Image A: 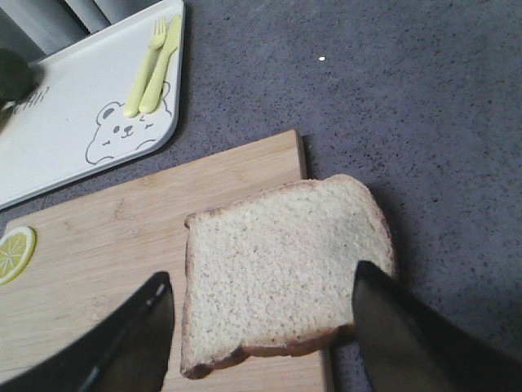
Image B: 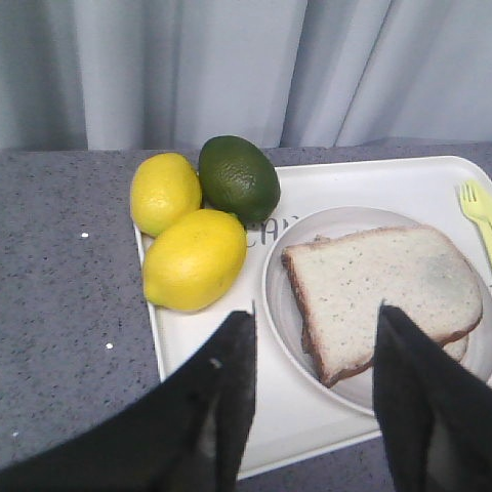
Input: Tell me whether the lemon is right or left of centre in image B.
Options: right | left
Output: left
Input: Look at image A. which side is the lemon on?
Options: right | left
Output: left
